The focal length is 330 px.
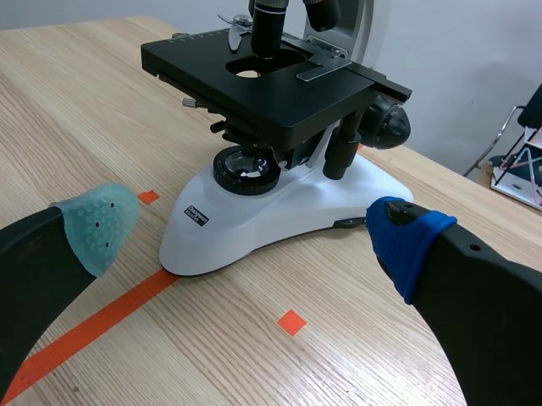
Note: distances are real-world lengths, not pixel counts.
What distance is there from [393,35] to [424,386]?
4.011 ft

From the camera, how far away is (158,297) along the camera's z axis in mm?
297

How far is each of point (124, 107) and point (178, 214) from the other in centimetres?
30.1

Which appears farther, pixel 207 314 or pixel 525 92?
pixel 525 92

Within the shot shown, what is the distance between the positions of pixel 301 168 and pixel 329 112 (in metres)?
0.140

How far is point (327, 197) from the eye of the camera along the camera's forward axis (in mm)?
355

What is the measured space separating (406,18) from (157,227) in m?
1.183

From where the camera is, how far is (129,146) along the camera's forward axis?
1.457 feet

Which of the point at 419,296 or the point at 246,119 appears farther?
the point at 246,119

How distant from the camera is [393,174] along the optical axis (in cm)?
50.4

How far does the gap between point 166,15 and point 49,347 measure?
1.231 metres

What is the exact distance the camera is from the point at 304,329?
0.299 metres

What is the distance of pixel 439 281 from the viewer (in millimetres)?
88

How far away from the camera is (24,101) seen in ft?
1.575

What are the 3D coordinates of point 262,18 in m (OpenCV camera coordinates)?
(-0.010, -0.130, 0.234)

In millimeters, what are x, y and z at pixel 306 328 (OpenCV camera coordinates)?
(27, 116, 300)

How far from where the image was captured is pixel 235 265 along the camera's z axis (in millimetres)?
336

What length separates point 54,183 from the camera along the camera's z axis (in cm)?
37.3

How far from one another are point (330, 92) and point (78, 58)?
585 millimetres

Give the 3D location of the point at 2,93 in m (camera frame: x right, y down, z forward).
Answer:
(-0.407, -0.160, 0.485)

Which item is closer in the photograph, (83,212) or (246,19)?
(83,212)

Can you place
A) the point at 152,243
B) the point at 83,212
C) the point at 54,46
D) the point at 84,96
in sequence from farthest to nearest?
the point at 54,46
the point at 84,96
the point at 152,243
the point at 83,212

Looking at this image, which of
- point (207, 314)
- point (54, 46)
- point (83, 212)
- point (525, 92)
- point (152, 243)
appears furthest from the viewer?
point (525, 92)
